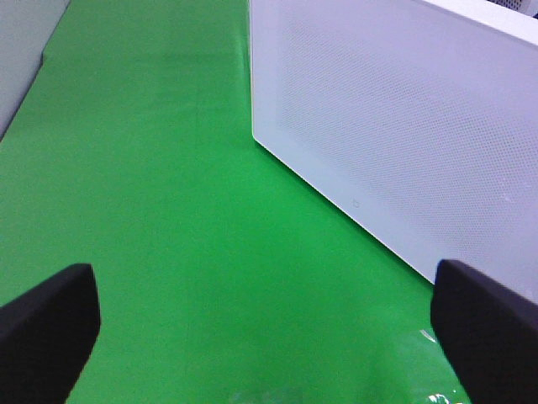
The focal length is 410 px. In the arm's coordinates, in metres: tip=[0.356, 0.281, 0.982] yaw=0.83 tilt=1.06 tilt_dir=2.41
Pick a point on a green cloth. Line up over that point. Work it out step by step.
Green cloth: at (245, 294)
Going straight down, the gripper lands: below the picture
Error right in the picture ≈ -0.020 m
Error up in the picture ≈ 0.129 m
Picture right, in the arm's axes = (cos(yaw), sin(yaw)) = (cos(0.83), sin(0.83)) = (0.675, 0.738)
Picture up, in the arm's axes = (-sin(yaw), cos(yaw)) = (-0.738, 0.675)
Move = error right · picture right + error up · picture up = -0.020 · (0.675, 0.738) + 0.129 · (-0.738, 0.675) = (-0.109, 0.072) m
New position = tip + move = (0.356, 0.281) + (-0.109, 0.072) = (0.247, 0.353) m
Length of the move = √((-0.109)² + 0.072²) = 0.131 m
Lined up already (within 0.02 m)? 0.131 ≥ 0.02, so no
